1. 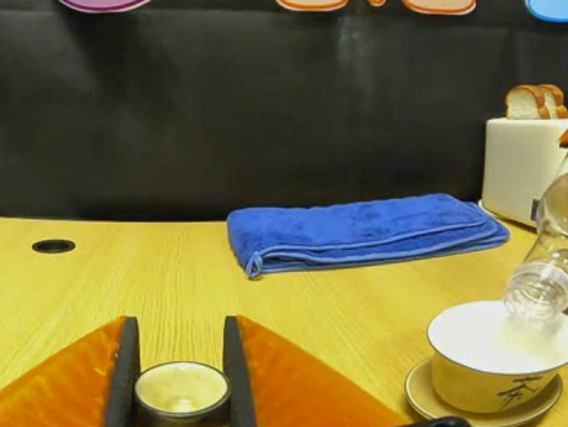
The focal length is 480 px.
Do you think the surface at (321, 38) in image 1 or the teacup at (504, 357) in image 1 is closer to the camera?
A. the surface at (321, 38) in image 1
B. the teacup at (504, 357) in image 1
B. the teacup at (504, 357) in image 1
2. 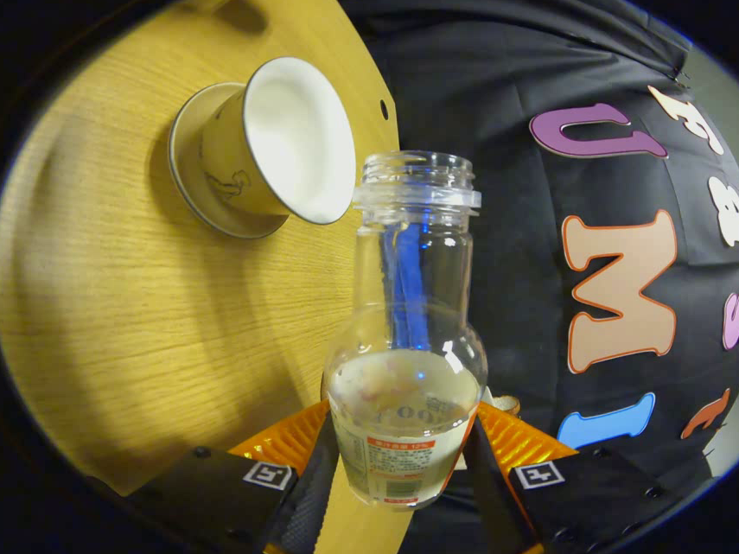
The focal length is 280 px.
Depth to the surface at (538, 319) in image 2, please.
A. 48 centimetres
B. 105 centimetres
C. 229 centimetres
A. 48 centimetres
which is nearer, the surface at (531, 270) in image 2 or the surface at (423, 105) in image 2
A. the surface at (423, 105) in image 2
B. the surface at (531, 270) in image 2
B. the surface at (531, 270) in image 2
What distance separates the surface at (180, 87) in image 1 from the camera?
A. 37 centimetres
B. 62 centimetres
B. 62 centimetres
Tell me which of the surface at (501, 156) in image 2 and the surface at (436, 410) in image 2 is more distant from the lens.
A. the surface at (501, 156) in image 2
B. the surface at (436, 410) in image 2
A. the surface at (501, 156) in image 2
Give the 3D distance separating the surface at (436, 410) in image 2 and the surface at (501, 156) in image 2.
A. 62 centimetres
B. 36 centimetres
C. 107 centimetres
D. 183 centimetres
A. 62 centimetres
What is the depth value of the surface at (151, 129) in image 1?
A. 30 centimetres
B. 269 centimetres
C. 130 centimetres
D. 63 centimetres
D. 63 centimetres
